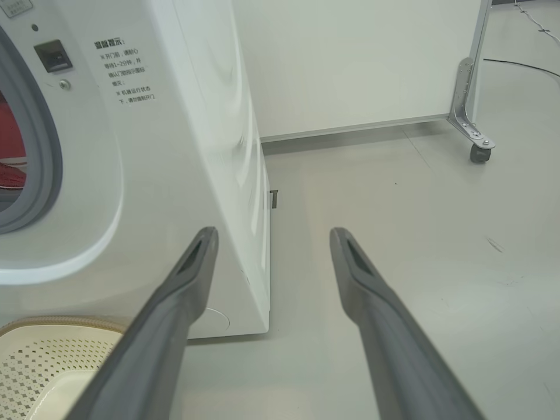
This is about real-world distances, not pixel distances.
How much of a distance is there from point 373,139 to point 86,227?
0.816 meters

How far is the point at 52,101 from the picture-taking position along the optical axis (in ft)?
0.710

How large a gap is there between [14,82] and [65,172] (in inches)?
3.40

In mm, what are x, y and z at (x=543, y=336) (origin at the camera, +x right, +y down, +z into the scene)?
(383, 184, 426)

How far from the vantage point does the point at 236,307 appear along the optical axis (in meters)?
0.392

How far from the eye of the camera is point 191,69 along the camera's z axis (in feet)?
0.751

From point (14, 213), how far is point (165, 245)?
166mm

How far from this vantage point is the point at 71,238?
0.317 m

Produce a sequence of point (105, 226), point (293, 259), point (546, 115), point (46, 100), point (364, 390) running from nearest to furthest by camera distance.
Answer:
point (46, 100)
point (105, 226)
point (364, 390)
point (293, 259)
point (546, 115)

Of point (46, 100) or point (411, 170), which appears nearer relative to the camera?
point (46, 100)

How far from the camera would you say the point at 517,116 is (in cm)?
90.6

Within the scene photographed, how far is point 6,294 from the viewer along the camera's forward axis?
0.356 m

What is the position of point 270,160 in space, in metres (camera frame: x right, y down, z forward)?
(-0.030, -0.153, 0.888)

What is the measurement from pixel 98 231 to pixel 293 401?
13.22 inches

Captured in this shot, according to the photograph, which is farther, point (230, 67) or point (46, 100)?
point (230, 67)

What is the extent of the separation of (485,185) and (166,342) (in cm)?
80.5

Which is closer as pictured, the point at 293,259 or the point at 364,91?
the point at 293,259

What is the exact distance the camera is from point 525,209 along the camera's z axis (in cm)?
61.6

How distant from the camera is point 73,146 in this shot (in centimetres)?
24.3

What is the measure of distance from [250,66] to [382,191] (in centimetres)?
45.5

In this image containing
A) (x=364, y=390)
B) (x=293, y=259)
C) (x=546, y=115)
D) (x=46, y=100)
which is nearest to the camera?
(x=46, y=100)

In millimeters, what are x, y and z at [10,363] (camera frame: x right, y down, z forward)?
(-403, 230, 391)

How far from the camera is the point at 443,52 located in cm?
71.8
